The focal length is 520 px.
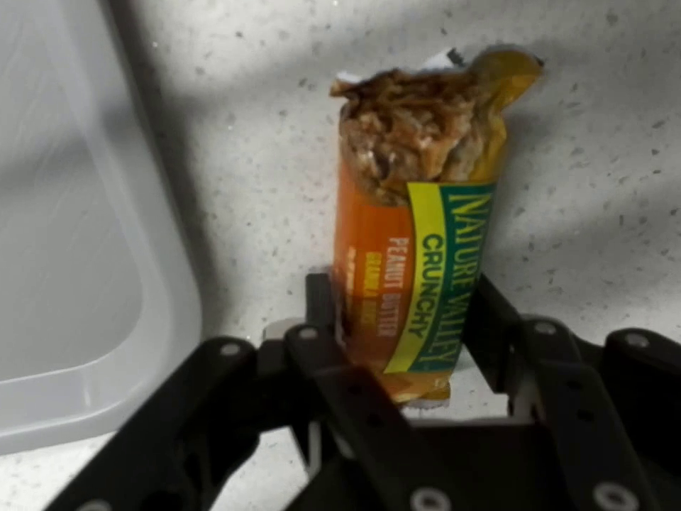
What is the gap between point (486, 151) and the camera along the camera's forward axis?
0.421ft

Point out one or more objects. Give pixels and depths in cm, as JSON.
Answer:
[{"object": "gray tray", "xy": [172, 311], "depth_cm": 15.2}, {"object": "granola bar", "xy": [402, 269], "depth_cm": 14.3}]

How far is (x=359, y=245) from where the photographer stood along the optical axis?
0.14 m

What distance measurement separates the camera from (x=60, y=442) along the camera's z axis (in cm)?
17.5

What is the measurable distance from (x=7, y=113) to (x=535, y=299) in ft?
0.58

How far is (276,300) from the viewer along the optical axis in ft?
0.58

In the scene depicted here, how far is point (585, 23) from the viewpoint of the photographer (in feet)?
0.46

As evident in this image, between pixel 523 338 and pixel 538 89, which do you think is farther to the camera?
pixel 538 89

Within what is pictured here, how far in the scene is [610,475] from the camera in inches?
2.98

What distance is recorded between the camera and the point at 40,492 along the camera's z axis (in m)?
0.21

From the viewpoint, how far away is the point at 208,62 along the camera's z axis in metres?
0.13

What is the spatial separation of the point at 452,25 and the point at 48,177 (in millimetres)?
116

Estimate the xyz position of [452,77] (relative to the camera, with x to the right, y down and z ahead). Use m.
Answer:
(0.026, -0.042, 0.124)

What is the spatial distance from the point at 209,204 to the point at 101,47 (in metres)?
0.05

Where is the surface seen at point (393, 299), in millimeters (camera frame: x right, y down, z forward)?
(15, 12, 148)

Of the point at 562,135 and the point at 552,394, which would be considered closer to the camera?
the point at 552,394

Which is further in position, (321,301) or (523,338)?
(321,301)

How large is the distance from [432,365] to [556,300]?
59 millimetres
